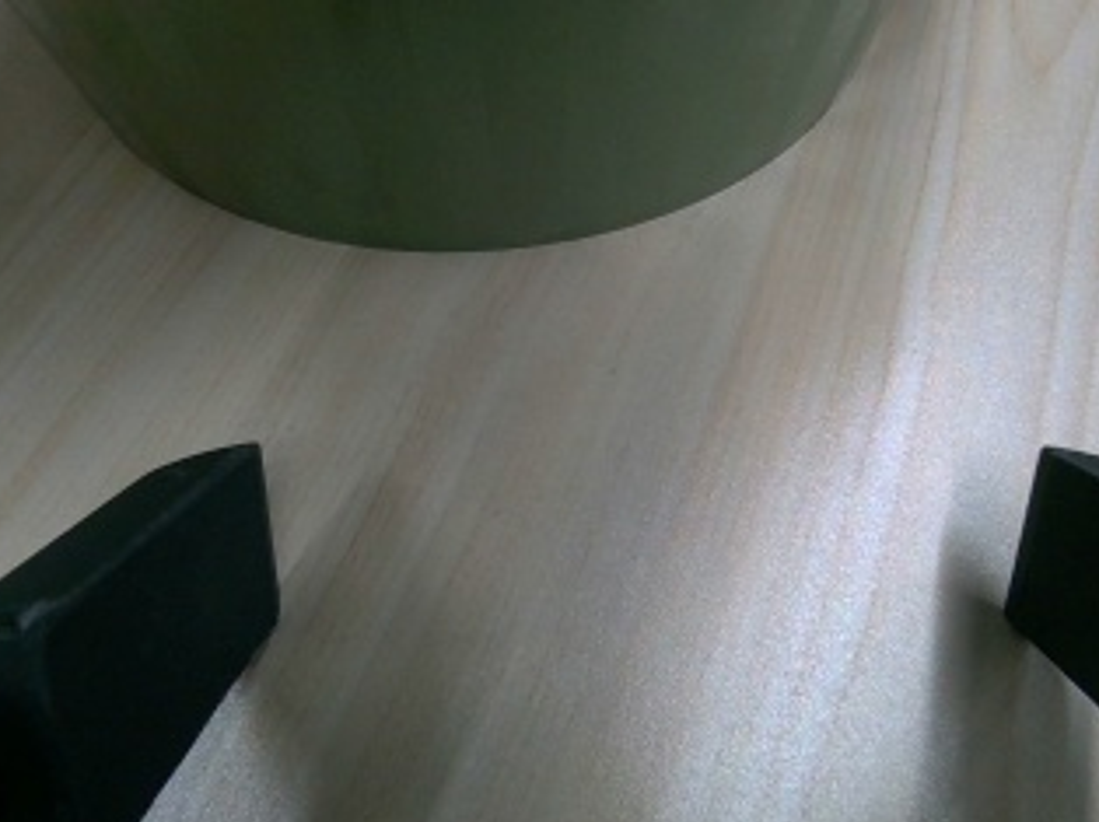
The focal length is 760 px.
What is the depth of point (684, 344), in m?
0.115
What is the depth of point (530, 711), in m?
0.092
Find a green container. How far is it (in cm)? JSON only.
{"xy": [397, 124], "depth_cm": 10.0}
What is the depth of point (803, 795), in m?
0.088
